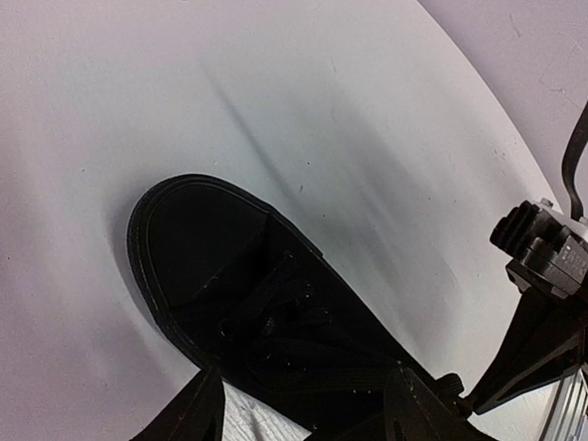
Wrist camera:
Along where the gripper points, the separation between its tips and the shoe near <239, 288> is 49 mm.
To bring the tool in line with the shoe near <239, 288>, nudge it left.
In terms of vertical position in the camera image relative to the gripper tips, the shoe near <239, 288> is further up.
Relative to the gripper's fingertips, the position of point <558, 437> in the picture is lower.
